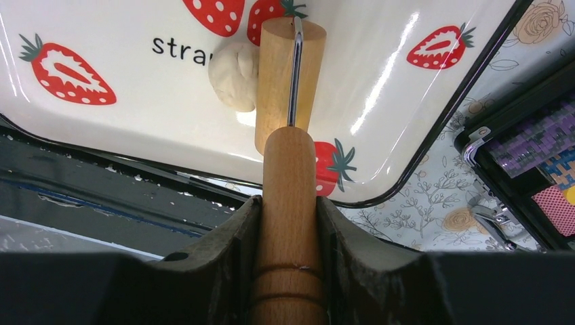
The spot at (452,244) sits 35.5 cm from the camera.
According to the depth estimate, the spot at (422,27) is 20.5 cm from the camera.
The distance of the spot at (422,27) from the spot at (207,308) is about 22.2 cm.
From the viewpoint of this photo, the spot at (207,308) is 6.1 cm away.
